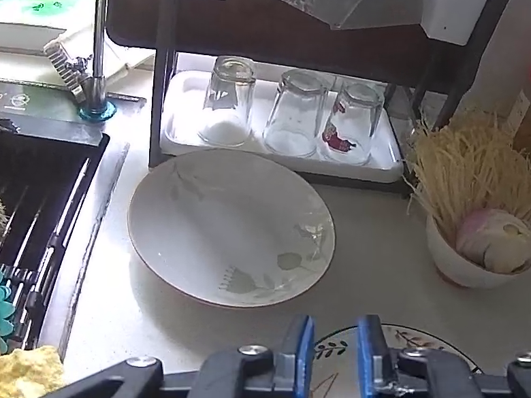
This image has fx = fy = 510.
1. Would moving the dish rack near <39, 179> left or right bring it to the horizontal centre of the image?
right
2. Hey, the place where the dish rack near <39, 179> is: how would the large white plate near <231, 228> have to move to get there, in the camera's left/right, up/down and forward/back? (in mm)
left: 247mm / up: 53mm / forward: 42mm
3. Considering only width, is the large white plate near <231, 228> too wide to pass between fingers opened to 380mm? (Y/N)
N
